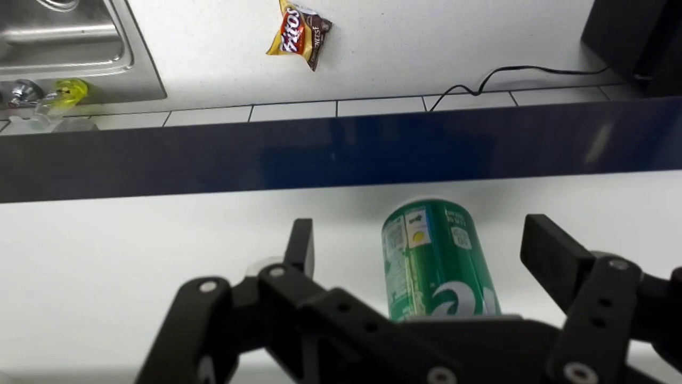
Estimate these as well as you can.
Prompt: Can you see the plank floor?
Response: no

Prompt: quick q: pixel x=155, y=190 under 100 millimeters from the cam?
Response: no

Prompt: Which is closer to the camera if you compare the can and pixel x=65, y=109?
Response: can

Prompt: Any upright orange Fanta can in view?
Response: no

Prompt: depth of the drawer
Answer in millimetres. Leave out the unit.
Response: not in this picture

